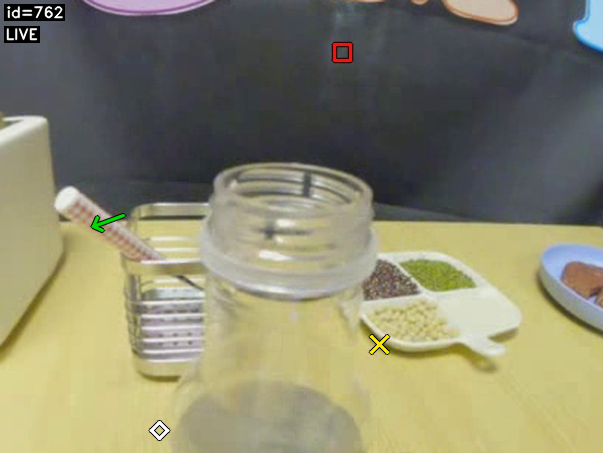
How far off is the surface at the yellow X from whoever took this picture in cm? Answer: It's about 37.3 cm away.
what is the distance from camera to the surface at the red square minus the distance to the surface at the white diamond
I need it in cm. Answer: About 42.4 cm.
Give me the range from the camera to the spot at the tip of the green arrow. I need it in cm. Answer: Close to 22.7 cm.
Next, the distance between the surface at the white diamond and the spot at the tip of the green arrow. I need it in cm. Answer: Best guess: 14.4 cm.
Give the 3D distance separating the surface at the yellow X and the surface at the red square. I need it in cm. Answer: Just about 51.0 cm.
